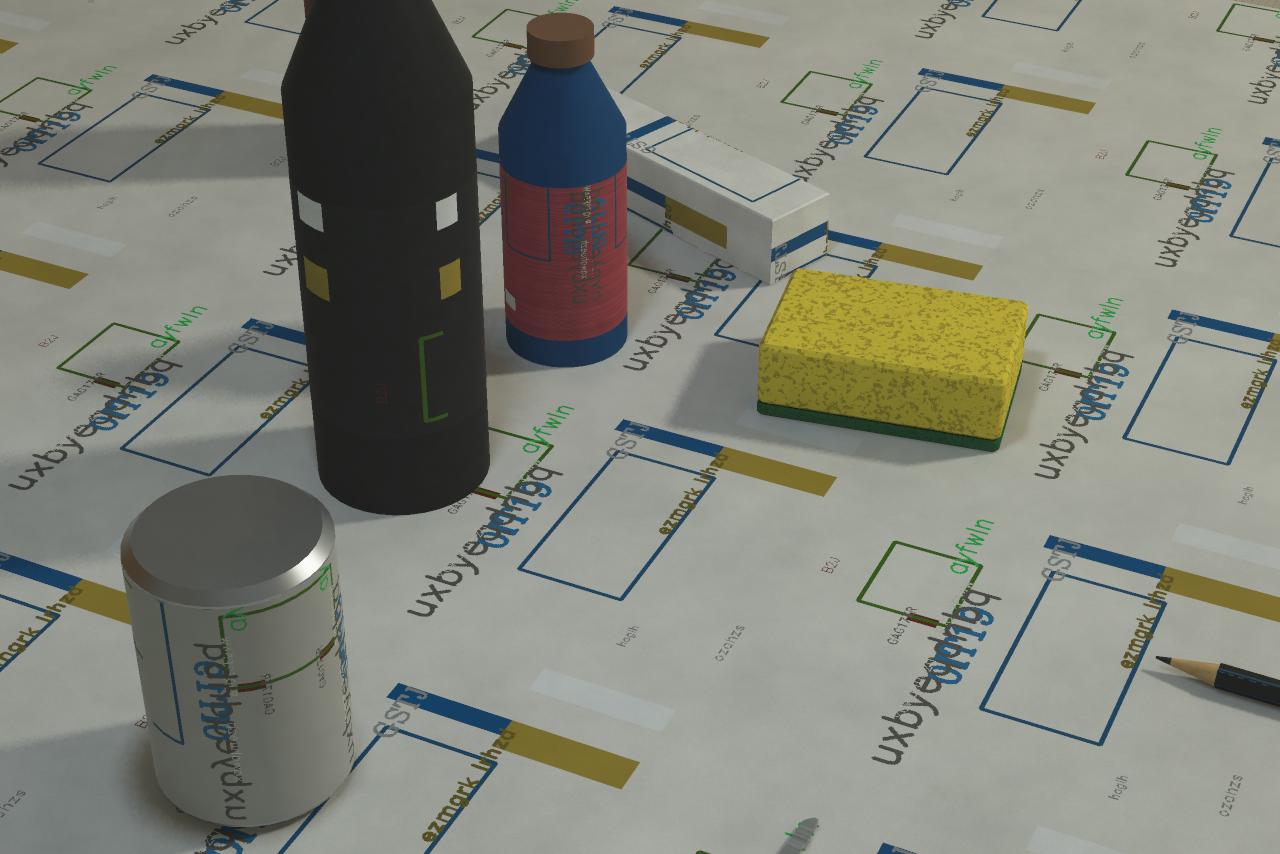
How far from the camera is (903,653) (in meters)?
0.908

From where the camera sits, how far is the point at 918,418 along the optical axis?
102.2 cm

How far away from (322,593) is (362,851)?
0.100 metres

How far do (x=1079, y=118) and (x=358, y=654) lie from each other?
0.587 metres

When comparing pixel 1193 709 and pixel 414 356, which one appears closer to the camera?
pixel 1193 709

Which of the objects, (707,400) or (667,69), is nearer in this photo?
(707,400)

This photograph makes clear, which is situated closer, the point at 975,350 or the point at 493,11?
the point at 975,350

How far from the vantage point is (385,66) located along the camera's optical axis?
874mm

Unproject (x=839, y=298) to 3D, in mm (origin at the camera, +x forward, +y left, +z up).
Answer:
(1057, -92, 59)

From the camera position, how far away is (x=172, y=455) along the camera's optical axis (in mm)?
1020

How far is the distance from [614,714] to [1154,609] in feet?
0.749

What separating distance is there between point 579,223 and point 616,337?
72mm

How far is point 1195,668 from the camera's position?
89.0cm

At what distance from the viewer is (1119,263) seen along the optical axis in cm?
115.8

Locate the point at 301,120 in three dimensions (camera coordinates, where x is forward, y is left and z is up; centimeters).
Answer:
(88.8, 13.2, 11.9)

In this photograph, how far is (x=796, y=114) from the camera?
50.91 inches

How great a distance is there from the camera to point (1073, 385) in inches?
41.98

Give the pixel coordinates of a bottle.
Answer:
(563,202)

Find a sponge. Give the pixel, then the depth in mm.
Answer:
(892,359), 1015 mm
